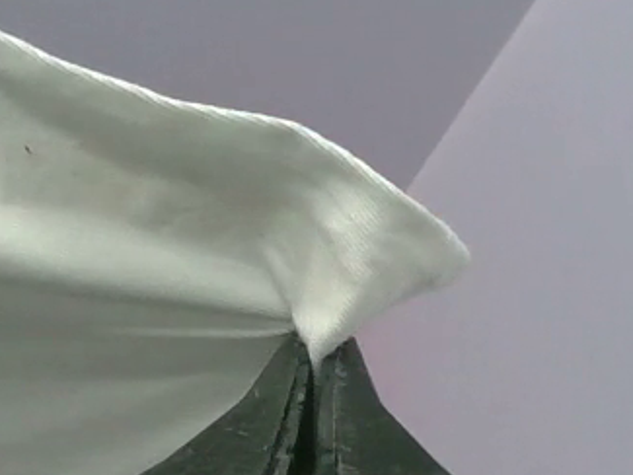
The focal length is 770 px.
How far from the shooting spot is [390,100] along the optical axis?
31.73 inches

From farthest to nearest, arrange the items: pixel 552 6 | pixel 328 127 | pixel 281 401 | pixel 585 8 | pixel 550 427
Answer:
1. pixel 328 127
2. pixel 552 6
3. pixel 585 8
4. pixel 550 427
5. pixel 281 401

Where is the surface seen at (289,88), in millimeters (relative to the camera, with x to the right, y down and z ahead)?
(-28, -152, 792)

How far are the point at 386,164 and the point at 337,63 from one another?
0.434ft

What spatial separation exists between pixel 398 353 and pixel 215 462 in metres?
0.671

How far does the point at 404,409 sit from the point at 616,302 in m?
0.247

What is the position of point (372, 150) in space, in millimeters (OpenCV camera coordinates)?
(62, -94, 840)

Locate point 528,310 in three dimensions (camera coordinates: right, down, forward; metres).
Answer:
(0.165, 0.057, 0.588)

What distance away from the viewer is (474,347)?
63.5 cm

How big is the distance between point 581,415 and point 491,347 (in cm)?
12.2

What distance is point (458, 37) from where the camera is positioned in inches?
30.34

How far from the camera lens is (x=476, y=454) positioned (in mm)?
580

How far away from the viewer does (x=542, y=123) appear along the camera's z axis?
66.9 cm

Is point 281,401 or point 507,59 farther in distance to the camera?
point 507,59

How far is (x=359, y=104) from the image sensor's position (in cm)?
80.7

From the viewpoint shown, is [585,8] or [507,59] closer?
[585,8]

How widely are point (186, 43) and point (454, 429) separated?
44.4 centimetres

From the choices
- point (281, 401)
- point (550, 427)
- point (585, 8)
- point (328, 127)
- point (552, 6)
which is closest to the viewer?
point (281, 401)

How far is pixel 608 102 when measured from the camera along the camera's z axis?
1.957 feet

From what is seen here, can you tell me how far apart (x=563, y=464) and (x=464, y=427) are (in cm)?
11.8

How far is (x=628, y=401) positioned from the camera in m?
0.471

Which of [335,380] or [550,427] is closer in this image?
[335,380]

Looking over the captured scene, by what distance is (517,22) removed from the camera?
0.765 m
